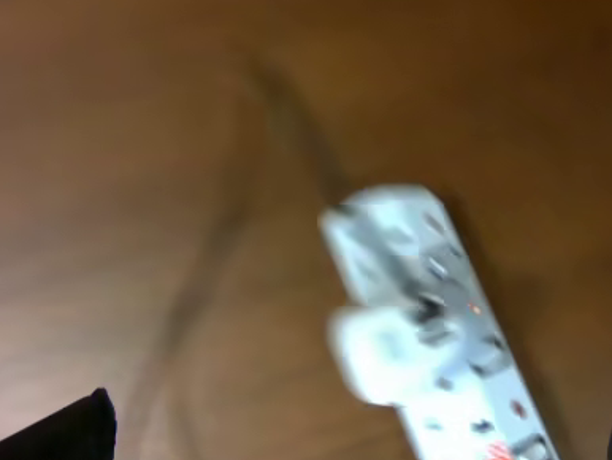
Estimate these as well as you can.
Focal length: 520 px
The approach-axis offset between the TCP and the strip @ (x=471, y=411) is 0.132 meters.
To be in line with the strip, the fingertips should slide 0.055 meters right.
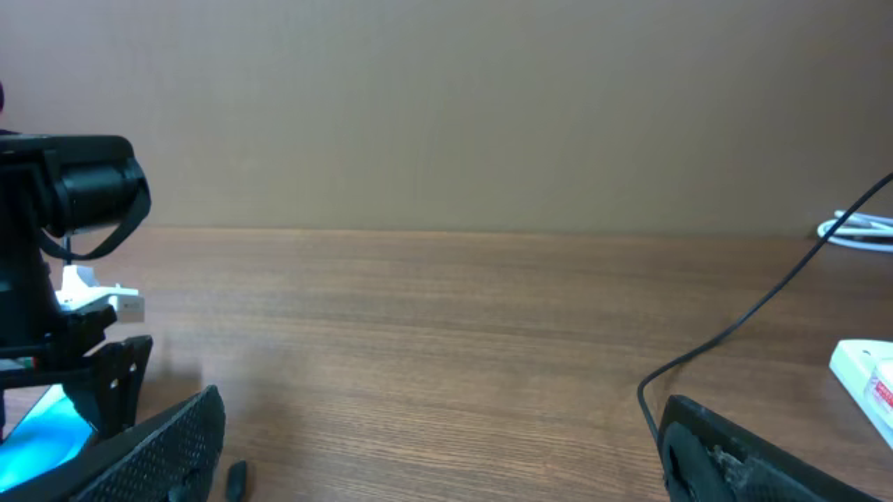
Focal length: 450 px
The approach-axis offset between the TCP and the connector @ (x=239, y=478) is 0.132 meters.
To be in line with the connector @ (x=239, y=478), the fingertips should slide 0.133 meters left.
